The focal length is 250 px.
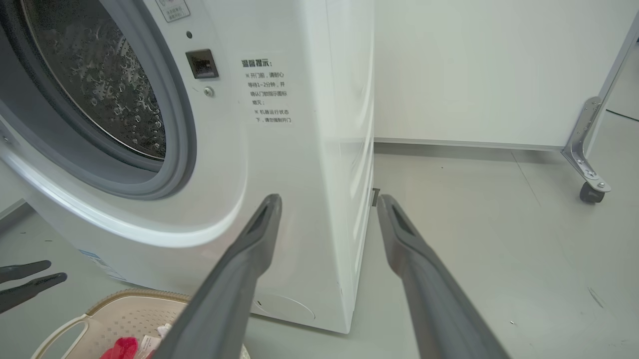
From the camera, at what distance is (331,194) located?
24.2cm

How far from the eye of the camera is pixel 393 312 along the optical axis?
49.2 centimetres

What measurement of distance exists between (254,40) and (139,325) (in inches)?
21.78

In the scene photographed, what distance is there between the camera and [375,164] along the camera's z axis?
93.0 cm

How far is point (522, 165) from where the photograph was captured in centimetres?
80.6

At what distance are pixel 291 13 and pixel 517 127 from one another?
89.3 cm

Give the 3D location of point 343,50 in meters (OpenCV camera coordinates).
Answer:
(0.030, -0.151, 0.252)

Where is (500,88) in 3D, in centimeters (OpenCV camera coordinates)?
(55.3, -31.9, 69.8)

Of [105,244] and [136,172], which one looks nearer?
[136,172]

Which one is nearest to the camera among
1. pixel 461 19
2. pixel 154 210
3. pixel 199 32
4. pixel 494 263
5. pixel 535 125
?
pixel 199 32

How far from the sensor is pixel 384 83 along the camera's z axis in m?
0.791

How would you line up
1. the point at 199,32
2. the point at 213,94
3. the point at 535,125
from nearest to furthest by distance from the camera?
the point at 199,32 → the point at 213,94 → the point at 535,125

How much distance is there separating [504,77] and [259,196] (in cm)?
81.7

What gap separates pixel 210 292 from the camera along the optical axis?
2.60 inches

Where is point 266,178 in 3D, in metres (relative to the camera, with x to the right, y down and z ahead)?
(-0.047, -0.018, 0.240)

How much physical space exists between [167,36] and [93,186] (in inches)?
11.89

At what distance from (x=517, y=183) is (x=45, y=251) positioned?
59.92 inches

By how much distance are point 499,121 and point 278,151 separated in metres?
0.843

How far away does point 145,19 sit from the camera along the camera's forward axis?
0.192m

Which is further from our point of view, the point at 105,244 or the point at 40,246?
the point at 40,246

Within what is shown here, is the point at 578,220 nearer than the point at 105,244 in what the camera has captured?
No

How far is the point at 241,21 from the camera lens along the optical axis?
15.9 centimetres

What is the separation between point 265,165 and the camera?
0.230 metres
